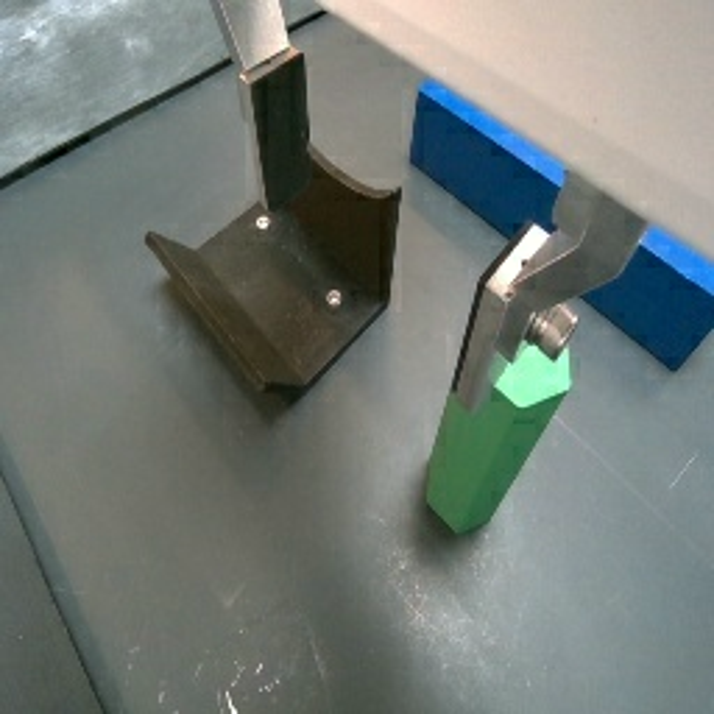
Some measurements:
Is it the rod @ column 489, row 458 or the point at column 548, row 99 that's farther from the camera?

rod @ column 489, row 458

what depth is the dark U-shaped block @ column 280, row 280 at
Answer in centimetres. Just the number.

29.9

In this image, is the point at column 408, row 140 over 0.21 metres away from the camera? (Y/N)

Y.

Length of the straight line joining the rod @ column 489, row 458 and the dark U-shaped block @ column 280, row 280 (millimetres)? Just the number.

175

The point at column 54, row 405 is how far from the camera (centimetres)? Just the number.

26.2

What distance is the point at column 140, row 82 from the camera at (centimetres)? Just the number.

39.1

